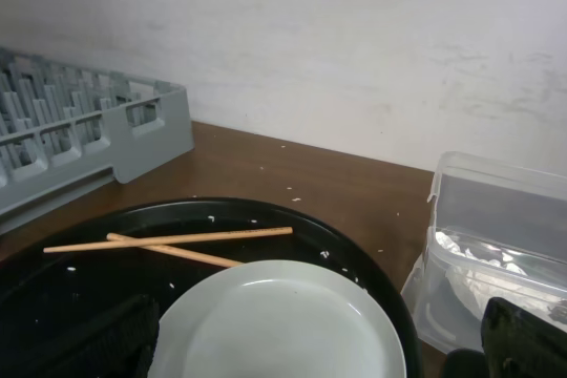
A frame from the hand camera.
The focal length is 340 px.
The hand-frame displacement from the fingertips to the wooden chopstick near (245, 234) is 0.084 m left, 0.135 m down and 0.253 m forward.
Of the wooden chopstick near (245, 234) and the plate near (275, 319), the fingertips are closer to the plate.
